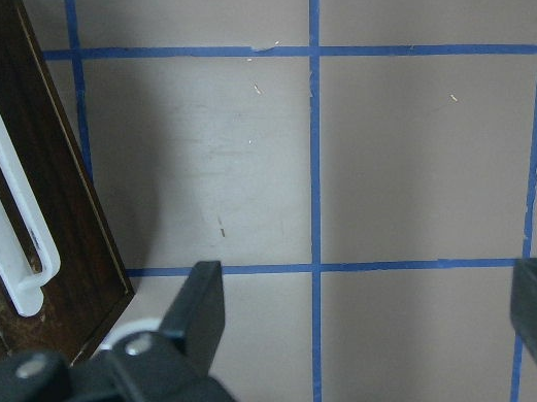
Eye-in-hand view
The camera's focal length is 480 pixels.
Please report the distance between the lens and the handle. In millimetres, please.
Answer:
352
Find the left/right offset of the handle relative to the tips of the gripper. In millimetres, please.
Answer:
242 left
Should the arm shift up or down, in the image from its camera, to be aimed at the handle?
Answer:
down
